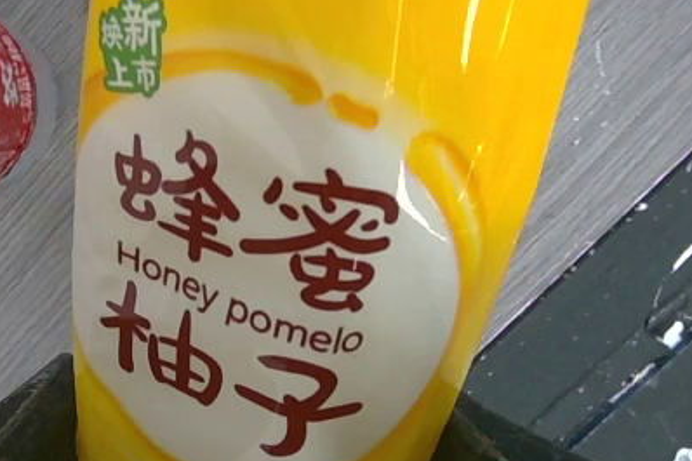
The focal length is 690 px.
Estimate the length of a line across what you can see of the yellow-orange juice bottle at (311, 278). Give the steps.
True span ≈ 5.5 cm
Edge pixels: (73, 260), (494, 293)
Span in pixels = √((494 − 73)² + (293 − 260)²) = 422 px
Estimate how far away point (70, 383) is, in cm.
12.5
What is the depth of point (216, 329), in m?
0.082
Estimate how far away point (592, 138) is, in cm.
26.9
